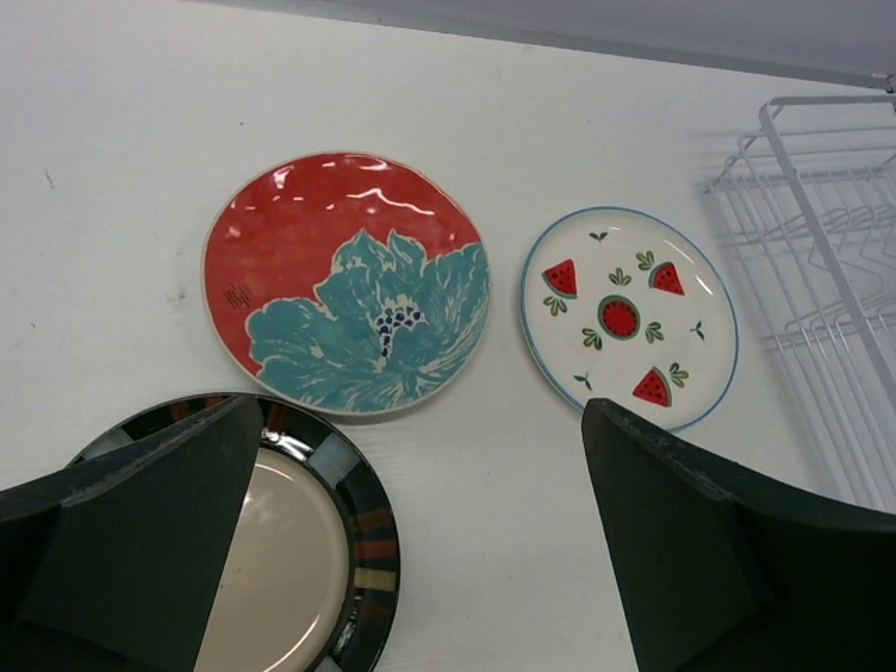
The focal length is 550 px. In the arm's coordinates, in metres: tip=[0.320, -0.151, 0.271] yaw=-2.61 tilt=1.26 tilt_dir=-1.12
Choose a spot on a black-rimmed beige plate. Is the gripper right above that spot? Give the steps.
Black-rimmed beige plate: at (301, 546)
Spot straight below the gripper: (345, 494)
Offset right in the picture ≈ -0.026 m
Offset up in the picture ≈ -0.034 m
Picture right, in the arm's axes = (cos(yaw), sin(yaw)) = (cos(-2.61), sin(-2.61)) = (-0.862, -0.507)
Picture up, in the arm's axes = (-sin(yaw), cos(yaw)) = (0.507, -0.862)
Move = offset right × picture right + offset up × picture up = -0.026 × (-0.862, -0.507) + (-0.034) × (0.507, -0.862) = (0.005, 0.042) m
Target = tip + move = (0.320, -0.151) + (0.005, 0.042) = (0.325, -0.109) m
Distance to move = √(0.005² + 0.042²) = 0.042 m
Lined up (within 0.02 m)? 0.042 ≥ 0.02, so no
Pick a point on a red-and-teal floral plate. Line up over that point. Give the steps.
Red-and-teal floral plate: at (347, 280)
Spot straight below the gripper: (345, 494)
Offset right in the picture ≈ -0.008 m
Offset up in the picture ≈ 0.160 m
Picture right, in the arm's axes = (cos(yaw), sin(yaw)) = (cos(-2.61), sin(-2.61)) = (-0.862, -0.507)
Picture up, in the arm's axes = (-sin(yaw), cos(yaw)) = (0.507, -0.862)
Move = offset right × picture right + offset up × picture up = -0.008 × (-0.862, -0.507) + 0.160 × (0.507, -0.862) = (0.088, -0.134) m
Target = tip + move = (0.320, -0.151) + (0.088, -0.134) = (0.408, -0.285) m
Distance to move = √(0.088² + (-0.134)²) = 0.160 m
Lined up before the move (within 0.02 m)? 0.160 ≥ 0.02, so no
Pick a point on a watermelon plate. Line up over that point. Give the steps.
Watermelon plate: at (627, 315)
Spot straight below the gripper: (345, 494)
Offset right in the picture ≈ 0.233 m
Offset up in the picture ≈ 0.158 m
Picture right, in the arm's axes = (cos(yaw), sin(yaw)) = (cos(-2.61), sin(-2.61)) = (-0.862, -0.507)
Picture up, in the arm's axes = (-sin(yaw), cos(yaw)) = (0.507, -0.862)
Move = offset right × picture right + offset up × picture up = 0.233 × (-0.862, -0.507) + 0.158 × (0.507, -0.862) = (-0.121, -0.254) m
Target = tip + move = (0.320, -0.151) + (-0.121, -0.254) = (0.199, -0.405) m
Distance to move = √((-0.121)² + (-0.254)²) = 0.281 m
Lined up before the move (within 0.02 m)? 0.281 ≥ 0.02, so no
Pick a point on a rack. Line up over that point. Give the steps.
Rack: at (826, 252)
Spot straight below the gripper: (345, 494)
Offset right in the picture ≈ 0.349 m
Offset up in the picture ≈ 0.181 m
Picture right, in the arm's axes = (cos(yaw), sin(yaw)) = (cos(-2.61), sin(-2.61)) = (-0.862, -0.507)
Picture up, in the arm's axes = (-sin(yaw), cos(yaw)) = (0.507, -0.862)
Move = offset right × picture right + offset up × picture up = 0.349 × (-0.862, -0.507) + 0.181 × (0.507, -0.862) = (-0.209, -0.333) m
Target = tip + move = (0.320, -0.151) + (-0.209, -0.333) = (0.111, -0.484) m
Distance to move = √((-0.209)² + (-0.333)²) = 0.393 m
Lined up before the move (within 0.02 m)? 0.393 ≥ 0.02, so no
